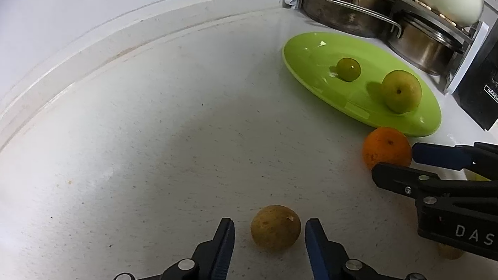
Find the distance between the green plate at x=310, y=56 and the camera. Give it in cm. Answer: Roughly 25.2 cm
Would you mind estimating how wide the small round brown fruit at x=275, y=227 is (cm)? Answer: Roughly 2.7 cm
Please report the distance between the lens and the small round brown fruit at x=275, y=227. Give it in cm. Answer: Roughly 11.3 cm
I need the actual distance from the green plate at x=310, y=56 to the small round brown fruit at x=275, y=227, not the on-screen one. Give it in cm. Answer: Roughly 22.9 cm
